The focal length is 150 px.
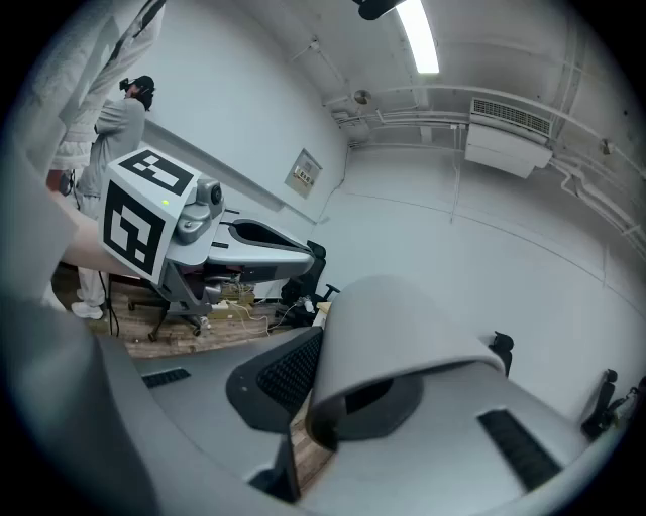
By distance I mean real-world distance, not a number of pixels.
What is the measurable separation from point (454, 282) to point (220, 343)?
230.8 centimetres

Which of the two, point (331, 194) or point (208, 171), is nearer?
point (208, 171)

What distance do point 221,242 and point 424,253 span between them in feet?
6.09

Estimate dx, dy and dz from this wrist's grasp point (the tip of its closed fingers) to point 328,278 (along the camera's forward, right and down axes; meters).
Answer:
(2.052, 0.061, 0.274)

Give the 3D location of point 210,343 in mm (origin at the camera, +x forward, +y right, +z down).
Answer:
(986, -948, 726)

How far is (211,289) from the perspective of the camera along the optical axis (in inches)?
5.57

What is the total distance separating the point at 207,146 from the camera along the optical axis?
981 millimetres

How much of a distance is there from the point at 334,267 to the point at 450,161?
217.5 cm

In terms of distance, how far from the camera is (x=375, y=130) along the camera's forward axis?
182.6cm

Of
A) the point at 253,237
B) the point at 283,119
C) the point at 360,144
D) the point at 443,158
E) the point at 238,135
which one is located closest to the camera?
the point at 253,237

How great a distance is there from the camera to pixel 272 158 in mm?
1482

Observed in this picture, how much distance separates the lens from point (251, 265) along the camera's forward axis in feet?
0.43

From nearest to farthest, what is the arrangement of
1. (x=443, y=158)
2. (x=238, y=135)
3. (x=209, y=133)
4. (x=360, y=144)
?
(x=209, y=133), (x=238, y=135), (x=443, y=158), (x=360, y=144)

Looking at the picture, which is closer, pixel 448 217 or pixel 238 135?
pixel 238 135

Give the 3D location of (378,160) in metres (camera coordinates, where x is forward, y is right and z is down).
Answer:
(2.086, 0.833, -1.492)

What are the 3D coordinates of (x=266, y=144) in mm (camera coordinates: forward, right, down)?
(1373, -624, -1206)

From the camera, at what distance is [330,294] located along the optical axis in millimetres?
2011

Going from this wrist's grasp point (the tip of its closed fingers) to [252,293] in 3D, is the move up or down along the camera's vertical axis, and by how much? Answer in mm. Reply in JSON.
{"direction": "down", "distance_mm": 410}

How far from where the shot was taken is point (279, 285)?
2.20 metres

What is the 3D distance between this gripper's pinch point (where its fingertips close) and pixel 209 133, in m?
1.74

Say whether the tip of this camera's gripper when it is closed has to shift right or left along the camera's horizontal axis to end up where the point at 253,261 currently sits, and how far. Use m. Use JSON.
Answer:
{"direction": "left", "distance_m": 0.058}

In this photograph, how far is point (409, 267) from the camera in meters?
1.59

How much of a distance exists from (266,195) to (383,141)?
1926 millimetres

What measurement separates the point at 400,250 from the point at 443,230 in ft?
1.82

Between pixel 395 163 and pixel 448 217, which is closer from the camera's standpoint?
pixel 448 217

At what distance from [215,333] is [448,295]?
7.549 feet

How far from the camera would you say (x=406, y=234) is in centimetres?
168.7
